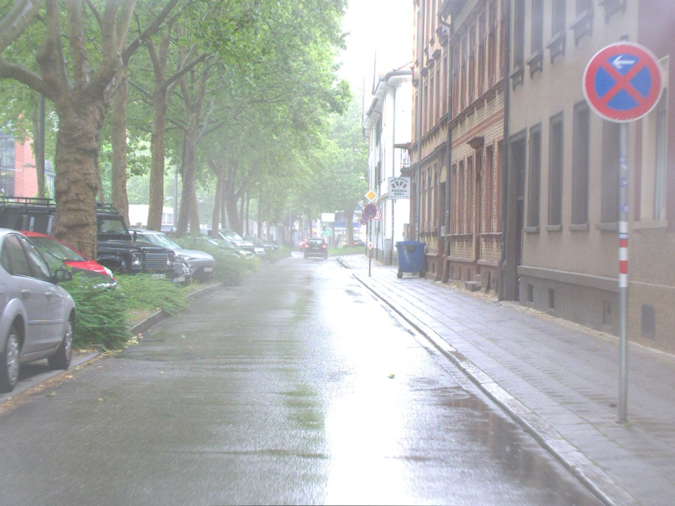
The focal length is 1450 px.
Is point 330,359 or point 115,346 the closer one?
point 330,359

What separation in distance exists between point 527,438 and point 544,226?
16833 mm

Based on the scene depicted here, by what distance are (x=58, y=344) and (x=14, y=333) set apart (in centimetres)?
202

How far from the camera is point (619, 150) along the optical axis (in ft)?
68.4

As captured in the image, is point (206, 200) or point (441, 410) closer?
point (441, 410)

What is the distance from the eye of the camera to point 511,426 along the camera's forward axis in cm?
1107

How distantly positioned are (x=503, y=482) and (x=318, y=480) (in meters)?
1.12

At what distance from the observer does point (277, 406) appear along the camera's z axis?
40.1 ft

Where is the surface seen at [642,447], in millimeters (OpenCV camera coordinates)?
(2136, 1356, 10156)

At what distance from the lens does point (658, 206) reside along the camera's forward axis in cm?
1830

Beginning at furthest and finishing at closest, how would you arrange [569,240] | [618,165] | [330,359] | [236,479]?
[569,240]
[618,165]
[330,359]
[236,479]

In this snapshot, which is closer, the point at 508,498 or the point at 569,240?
the point at 508,498

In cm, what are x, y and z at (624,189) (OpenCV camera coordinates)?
(411, -91, 2074)

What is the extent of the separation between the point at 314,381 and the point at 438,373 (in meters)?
1.90

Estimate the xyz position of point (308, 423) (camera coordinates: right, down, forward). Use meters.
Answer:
(-0.23, 1.32, 11.22)

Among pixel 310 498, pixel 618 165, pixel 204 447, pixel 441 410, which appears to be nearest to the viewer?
pixel 310 498

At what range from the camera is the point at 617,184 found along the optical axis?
20.7 metres

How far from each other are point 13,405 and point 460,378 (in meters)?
5.14

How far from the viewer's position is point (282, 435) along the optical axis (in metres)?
10.4

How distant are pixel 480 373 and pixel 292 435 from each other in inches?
203

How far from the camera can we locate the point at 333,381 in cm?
1435

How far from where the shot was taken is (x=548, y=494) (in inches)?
331

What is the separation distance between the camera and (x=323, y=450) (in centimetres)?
982
